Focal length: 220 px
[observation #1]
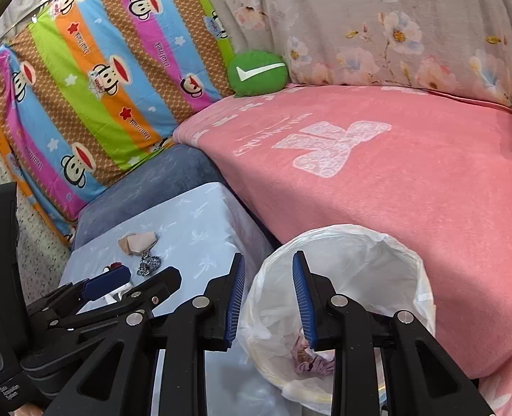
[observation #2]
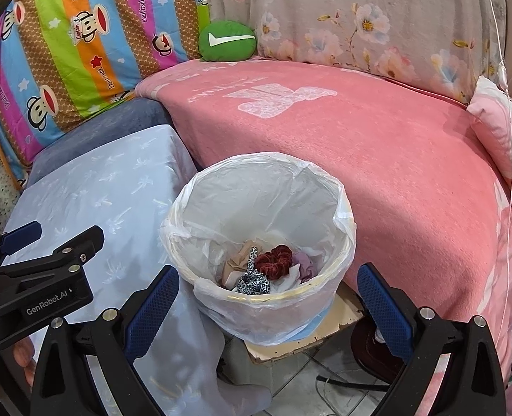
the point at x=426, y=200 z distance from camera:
23.3 cm.
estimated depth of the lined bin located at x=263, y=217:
44.5 cm.
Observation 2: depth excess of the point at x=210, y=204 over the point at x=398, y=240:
11.8 cm.
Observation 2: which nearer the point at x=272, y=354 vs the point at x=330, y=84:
The point at x=272, y=354.
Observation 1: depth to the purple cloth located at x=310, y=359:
32.5 cm.
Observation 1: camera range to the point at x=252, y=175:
53.8 cm.
